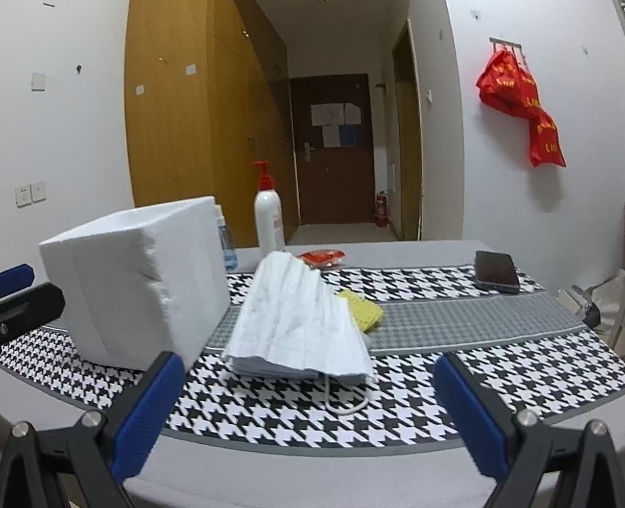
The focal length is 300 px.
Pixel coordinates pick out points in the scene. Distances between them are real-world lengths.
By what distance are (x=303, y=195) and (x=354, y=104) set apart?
1.451 metres

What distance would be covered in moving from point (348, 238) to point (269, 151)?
136.8 cm

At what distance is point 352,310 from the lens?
0.356 meters

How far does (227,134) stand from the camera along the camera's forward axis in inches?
66.64

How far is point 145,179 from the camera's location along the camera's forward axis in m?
1.571

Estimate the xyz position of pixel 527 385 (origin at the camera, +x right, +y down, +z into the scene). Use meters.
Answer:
(0.209, 0.124, 0.214)

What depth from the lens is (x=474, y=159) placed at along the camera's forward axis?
49.02 inches

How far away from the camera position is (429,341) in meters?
0.312

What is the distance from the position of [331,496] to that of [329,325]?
6.09 inches

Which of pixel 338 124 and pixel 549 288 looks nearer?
pixel 549 288

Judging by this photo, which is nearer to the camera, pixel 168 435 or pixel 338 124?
pixel 168 435

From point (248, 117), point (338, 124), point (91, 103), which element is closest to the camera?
point (91, 103)

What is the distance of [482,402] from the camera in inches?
2.77

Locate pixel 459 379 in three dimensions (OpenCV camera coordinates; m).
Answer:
(0.049, 0.041, 0.085)

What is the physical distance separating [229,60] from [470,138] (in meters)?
1.525

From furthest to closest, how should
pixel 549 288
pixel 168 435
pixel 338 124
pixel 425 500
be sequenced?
pixel 338 124 → pixel 549 288 → pixel 168 435 → pixel 425 500

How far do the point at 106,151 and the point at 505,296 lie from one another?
184.6 centimetres

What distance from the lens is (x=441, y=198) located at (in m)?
1.670

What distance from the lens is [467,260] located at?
0.531m

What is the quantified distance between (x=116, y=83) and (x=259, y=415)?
1955 millimetres

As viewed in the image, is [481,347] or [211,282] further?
[211,282]

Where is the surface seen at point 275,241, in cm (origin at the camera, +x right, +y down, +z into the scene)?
(-6.6, -2.2, 52.4)

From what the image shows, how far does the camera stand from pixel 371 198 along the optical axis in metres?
3.992
